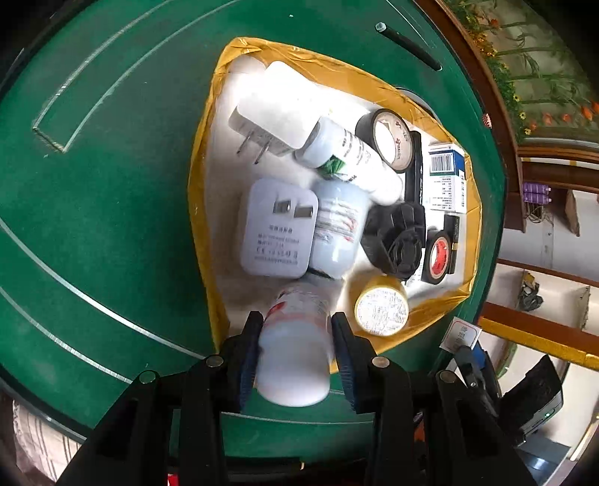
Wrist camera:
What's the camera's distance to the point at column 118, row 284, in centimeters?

10.3

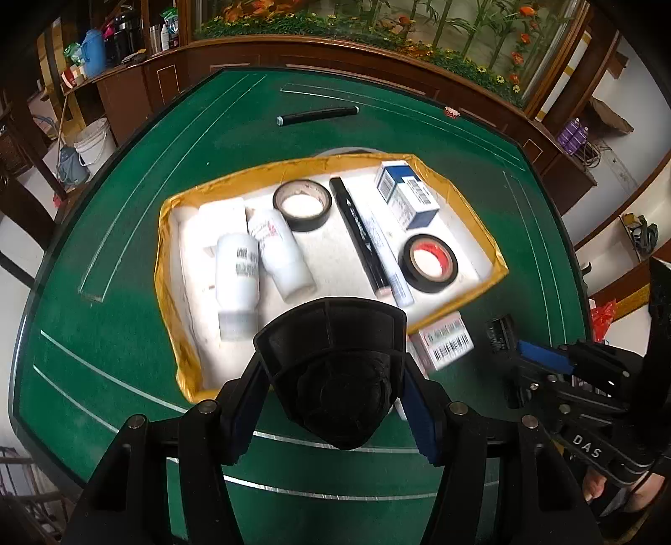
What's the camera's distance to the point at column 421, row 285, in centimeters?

22.3

